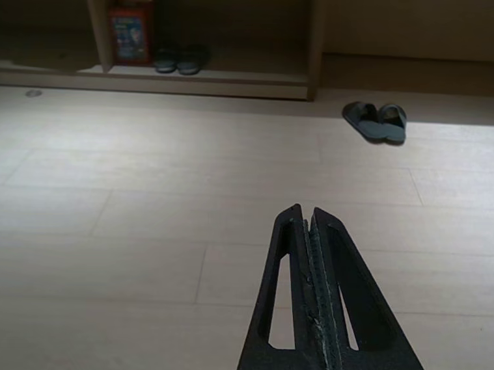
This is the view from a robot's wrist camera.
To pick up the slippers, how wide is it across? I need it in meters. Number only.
0.2

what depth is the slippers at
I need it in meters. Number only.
1.5

